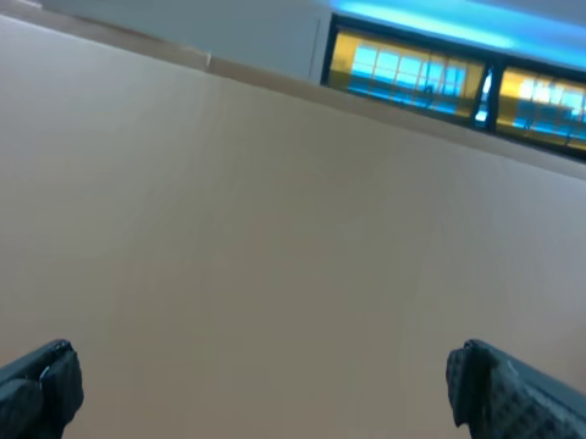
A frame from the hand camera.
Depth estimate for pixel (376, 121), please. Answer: 73.5 centimeters
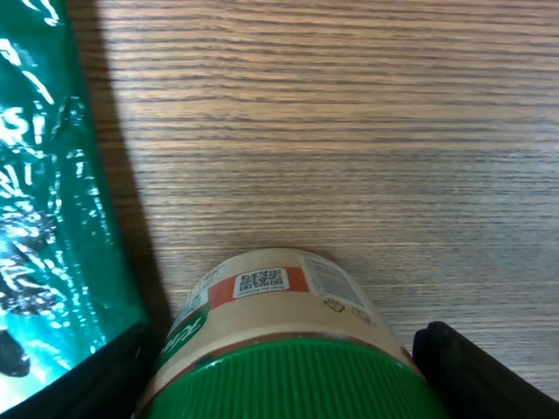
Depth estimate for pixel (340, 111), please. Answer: 12.1 centimeters
